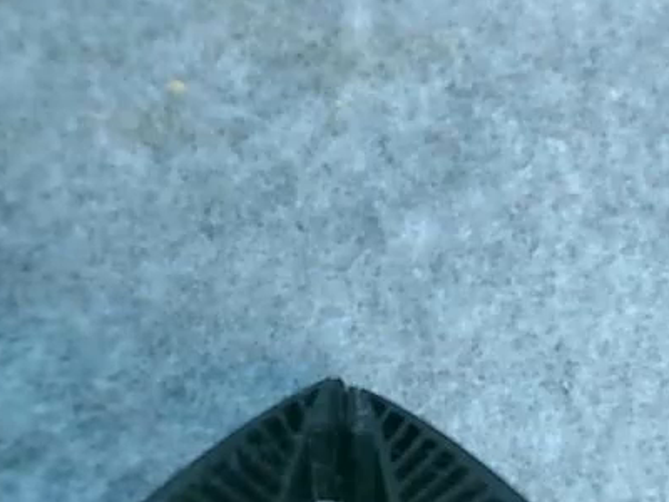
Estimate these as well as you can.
> depth of the spot at pixel (x=154, y=102)
No need to be exact.
13 centimeters
> How far off is the spot at pixel (x=490, y=133) from whoever took this picture? No need to be exact.
13 centimeters
> What's the depth to the spot at pixel (x=469, y=183)? No need to be exact.
13 centimeters
> How far off is the spot at pixel (x=653, y=66) from whoever took this picture? No need to be exact.
13 centimeters
> Estimate how far from the lens the spot at pixel (x=35, y=54) is. No need to be exact.
13 centimeters
> From this vantage point, how far off is the spot at pixel (x=206, y=384)? No need to be exact.
13 centimeters
> The spot at pixel (x=536, y=471) is how far from the camera? No need to be exact.
13 centimeters
